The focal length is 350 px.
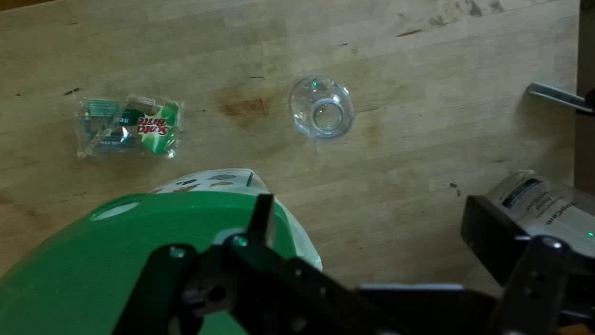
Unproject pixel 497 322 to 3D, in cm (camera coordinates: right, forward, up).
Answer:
(4.2, 7.3, -3.2)

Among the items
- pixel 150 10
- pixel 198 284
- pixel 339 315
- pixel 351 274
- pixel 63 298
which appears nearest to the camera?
pixel 339 315

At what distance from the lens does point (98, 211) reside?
30.9cm

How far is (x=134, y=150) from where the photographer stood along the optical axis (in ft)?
1.54

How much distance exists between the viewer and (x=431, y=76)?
489 mm

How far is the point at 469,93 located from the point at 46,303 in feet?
1.78

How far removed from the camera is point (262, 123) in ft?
1.60

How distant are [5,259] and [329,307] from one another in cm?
61.5

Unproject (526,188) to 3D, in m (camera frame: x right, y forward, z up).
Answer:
(0.327, 0.500, -0.031)

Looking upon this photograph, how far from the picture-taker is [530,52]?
0.49 metres

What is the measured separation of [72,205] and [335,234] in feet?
1.25

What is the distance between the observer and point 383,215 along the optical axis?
54.2 centimetres

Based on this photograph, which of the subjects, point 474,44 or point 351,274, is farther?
point 351,274

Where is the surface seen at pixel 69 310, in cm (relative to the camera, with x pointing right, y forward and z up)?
(-19.0, 29.5, -12.0)

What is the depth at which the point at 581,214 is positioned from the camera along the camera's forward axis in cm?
41.8

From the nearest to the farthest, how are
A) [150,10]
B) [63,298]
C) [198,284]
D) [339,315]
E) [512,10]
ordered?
[339,315] < [198,284] < [63,298] < [150,10] < [512,10]

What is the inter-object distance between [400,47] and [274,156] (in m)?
0.23

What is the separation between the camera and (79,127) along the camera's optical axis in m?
0.45

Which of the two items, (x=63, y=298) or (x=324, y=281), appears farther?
(x=63, y=298)

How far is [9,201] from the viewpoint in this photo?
488mm

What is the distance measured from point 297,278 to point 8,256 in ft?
1.97

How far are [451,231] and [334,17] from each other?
0.37 m

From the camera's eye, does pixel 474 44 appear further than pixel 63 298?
Yes
